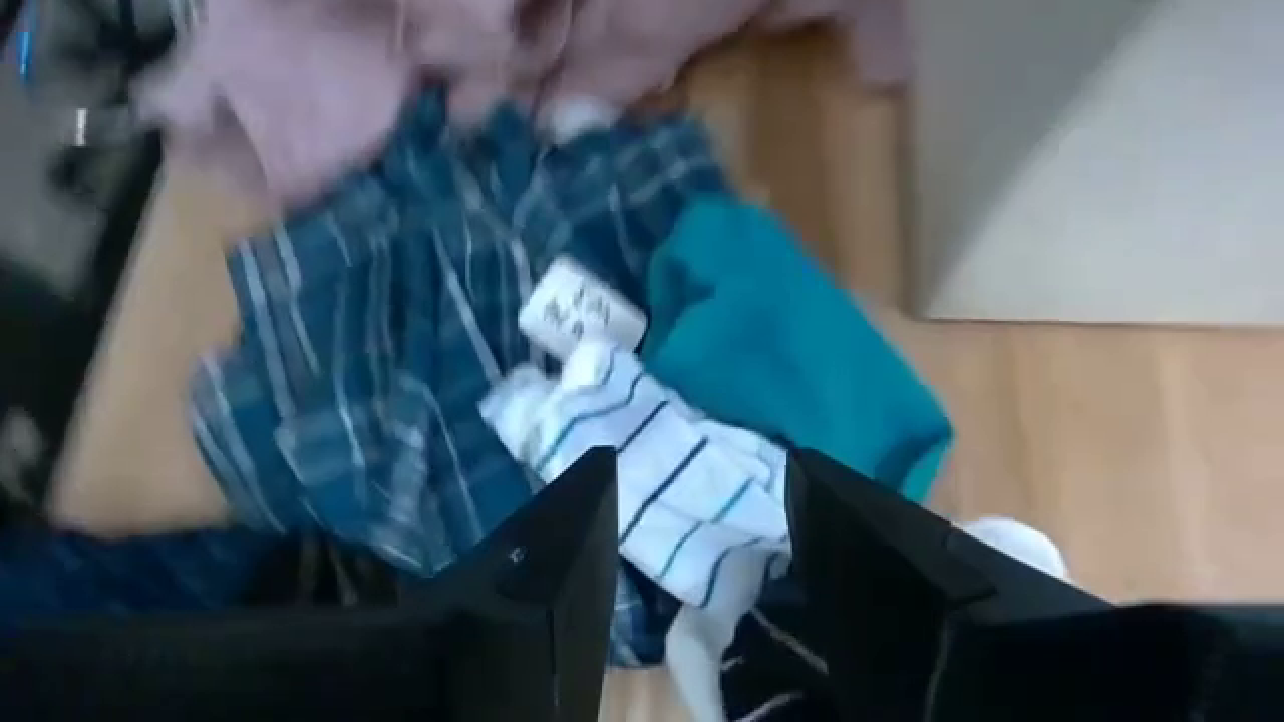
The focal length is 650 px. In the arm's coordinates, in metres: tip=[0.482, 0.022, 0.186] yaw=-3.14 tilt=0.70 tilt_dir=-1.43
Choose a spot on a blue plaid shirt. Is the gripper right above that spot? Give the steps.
Blue plaid shirt: pixel (350, 444)
Spot straight below the gripper: (728, 534)
Error right in the picture ≈ -0.155 m
Error up in the picture ≈ 0.037 m
Picture right, in the arm's axes = (cos(yaw), sin(yaw)) = (cos(-3.14), sin(-3.14)) = (-1.000, -0.002)
Picture up, in the arm's axes = (-sin(yaw), cos(yaw)) = (0.002, -1.000)
Move = error right * picture right + error up * picture up = -0.155 * (-1.000, -0.002) + 0.037 * (0.002, -1.000) = (0.155, -0.037) m
New position = tip + move = (0.482, 0.022) + (0.155, -0.037) = (0.637, -0.015) m
Distance to move = sqrt(0.155^2 + (-0.037)^2) = 0.159 m
Lined up (within 0.02 m)? 0.159 >= 0.02, so no
